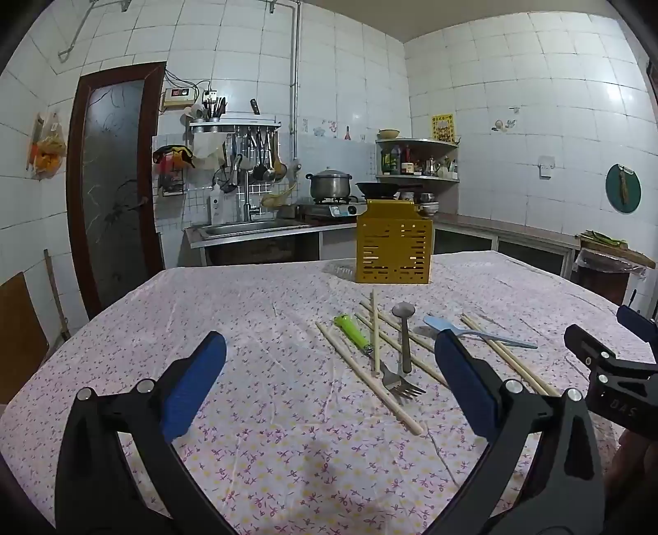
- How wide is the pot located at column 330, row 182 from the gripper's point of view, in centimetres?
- Looks like 23.6 cm.
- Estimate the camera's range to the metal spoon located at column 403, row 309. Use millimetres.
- It's roughly 373 mm from the lens.
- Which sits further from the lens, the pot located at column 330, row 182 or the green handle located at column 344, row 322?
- The pot is the more distant one.
